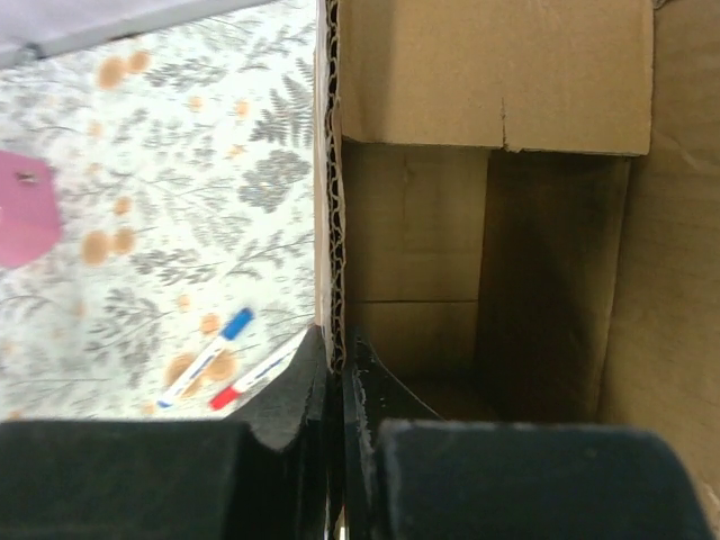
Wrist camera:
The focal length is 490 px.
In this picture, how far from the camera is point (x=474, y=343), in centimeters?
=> approx. 25.7 centimeters
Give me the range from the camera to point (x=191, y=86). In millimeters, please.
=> approx. 495 millimeters
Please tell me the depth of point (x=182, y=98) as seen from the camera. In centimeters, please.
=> approx. 49.6 centimeters
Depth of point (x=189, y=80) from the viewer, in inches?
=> approx. 19.5 inches
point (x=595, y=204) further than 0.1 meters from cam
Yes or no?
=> yes
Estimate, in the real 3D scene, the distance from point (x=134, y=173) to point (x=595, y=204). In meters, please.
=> approx. 0.461 meters
